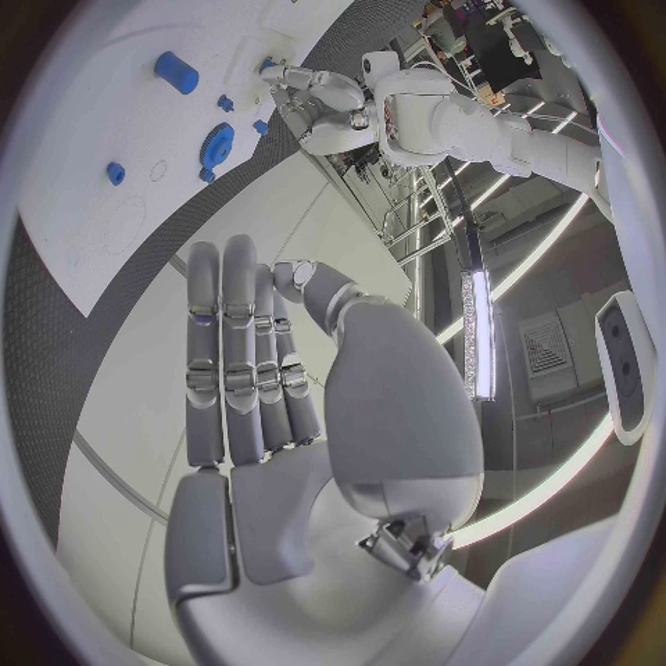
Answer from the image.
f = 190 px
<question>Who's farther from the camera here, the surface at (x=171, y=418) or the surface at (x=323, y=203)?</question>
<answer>The surface at (x=323, y=203)</answer>
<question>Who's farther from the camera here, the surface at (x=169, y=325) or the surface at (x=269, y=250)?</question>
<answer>The surface at (x=269, y=250)</answer>
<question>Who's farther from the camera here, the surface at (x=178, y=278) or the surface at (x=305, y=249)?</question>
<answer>The surface at (x=305, y=249)</answer>
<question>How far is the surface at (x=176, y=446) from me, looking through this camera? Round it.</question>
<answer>~95 cm</answer>
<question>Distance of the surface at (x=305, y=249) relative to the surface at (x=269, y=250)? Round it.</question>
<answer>~28 cm</answer>
